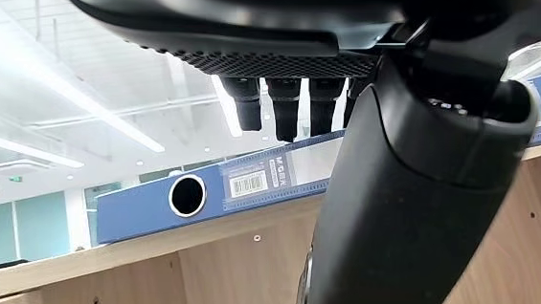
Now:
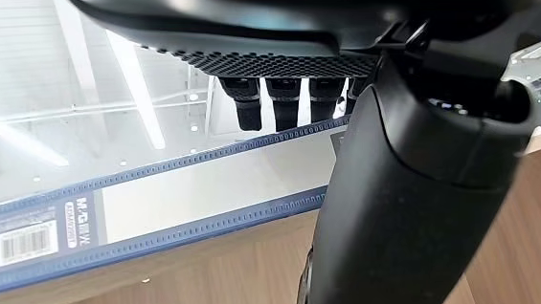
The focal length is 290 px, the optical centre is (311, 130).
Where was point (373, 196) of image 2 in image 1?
on the gripper
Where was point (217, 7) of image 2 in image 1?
on the gripper
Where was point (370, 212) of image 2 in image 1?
on the gripper
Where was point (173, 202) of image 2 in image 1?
hidden
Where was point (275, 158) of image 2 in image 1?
hidden
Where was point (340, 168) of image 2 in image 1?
on the gripper
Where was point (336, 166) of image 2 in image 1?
on the gripper
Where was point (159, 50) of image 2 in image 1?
on the gripper
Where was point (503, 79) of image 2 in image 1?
on the gripper
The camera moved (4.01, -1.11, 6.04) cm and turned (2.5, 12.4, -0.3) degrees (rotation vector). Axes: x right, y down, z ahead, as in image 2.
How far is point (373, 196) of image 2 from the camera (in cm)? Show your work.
Match in image 1: it moves with the camera, so can't triangulate
Estimated depth ≈ 5.9 cm
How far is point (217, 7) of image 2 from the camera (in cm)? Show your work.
Match in image 1: it moves with the camera, so can't triangulate
Estimated depth ≈ 5.2 cm
